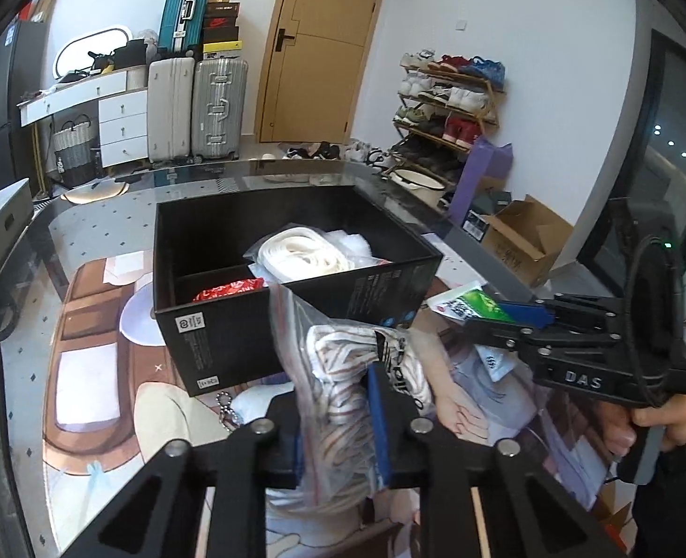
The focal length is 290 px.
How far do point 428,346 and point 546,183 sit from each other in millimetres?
1515

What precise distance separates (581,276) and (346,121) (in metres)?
2.431

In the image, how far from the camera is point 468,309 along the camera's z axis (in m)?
0.198

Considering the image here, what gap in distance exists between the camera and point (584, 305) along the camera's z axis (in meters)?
0.171

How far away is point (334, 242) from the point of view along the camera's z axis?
237 millimetres

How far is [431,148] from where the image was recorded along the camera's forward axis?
169.0 centimetres

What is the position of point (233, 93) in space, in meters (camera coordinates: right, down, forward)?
(-0.691, -1.185, 1.464)

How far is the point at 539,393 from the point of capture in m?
0.198

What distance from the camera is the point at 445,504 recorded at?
0.045m

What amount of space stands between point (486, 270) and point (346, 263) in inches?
9.01

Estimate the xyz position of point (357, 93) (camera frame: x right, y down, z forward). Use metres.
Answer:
(0.130, -1.755, 2.322)

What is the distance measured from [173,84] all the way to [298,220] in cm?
180.9

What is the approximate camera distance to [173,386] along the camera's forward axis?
14.9cm

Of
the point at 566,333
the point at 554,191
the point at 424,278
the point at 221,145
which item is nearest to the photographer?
the point at 566,333

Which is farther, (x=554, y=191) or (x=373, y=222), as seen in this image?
(x=554, y=191)

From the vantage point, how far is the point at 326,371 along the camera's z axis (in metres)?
0.107

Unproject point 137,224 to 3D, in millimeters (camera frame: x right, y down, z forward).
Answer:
(-250, -70, 284)

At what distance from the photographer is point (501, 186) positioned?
55.92 inches

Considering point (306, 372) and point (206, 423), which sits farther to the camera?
point (206, 423)

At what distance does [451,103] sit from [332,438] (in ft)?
5.550

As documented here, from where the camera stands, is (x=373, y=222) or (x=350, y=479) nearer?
(x=350, y=479)

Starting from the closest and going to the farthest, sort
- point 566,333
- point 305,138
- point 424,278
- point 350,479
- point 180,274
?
1. point 350,479
2. point 566,333
3. point 424,278
4. point 180,274
5. point 305,138

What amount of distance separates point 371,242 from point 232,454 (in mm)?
211
